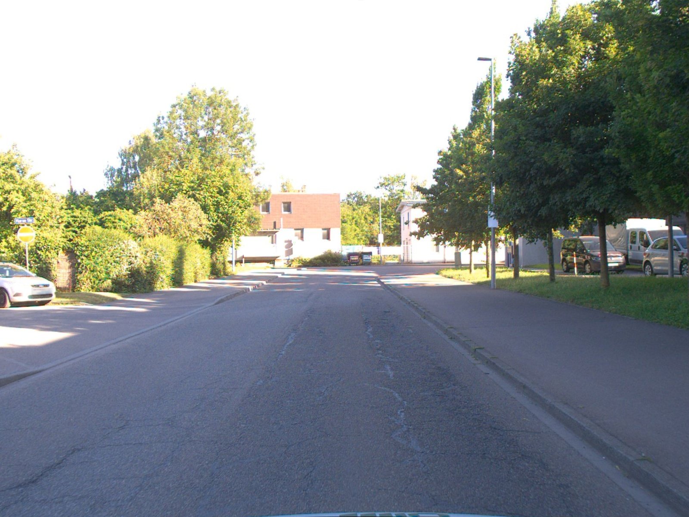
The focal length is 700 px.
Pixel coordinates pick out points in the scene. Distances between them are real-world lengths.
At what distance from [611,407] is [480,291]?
19091mm

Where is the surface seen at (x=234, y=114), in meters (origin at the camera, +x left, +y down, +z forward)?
(8.82, -11.05, 56.15)

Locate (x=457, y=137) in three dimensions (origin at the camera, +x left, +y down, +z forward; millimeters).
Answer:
(-6255, -6382, 38269)

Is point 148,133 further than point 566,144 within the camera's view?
Yes

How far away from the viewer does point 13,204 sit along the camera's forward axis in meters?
27.7

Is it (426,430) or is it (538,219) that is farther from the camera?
(538,219)

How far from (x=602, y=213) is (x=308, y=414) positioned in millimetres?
14870

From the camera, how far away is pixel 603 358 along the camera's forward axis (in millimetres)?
9443

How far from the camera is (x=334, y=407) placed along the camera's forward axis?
7.34 m

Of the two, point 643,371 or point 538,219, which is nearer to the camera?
point 643,371

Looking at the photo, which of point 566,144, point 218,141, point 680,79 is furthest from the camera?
point 218,141

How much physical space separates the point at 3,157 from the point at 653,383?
1071 inches

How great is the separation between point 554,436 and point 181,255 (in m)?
28.7

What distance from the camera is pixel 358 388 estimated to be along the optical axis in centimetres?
821

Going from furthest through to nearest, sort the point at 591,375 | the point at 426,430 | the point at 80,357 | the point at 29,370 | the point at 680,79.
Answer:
the point at 80,357, the point at 29,370, the point at 680,79, the point at 591,375, the point at 426,430

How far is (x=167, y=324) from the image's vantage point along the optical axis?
1750 cm

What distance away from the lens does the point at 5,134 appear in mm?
29113

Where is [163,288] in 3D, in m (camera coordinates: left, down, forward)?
(8.13, 1.29, 31.52)

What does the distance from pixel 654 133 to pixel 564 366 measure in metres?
7.09

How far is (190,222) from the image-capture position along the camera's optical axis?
119 ft

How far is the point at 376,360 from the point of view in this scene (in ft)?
34.4

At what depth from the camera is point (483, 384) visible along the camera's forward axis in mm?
8458

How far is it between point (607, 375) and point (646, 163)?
8.20 meters
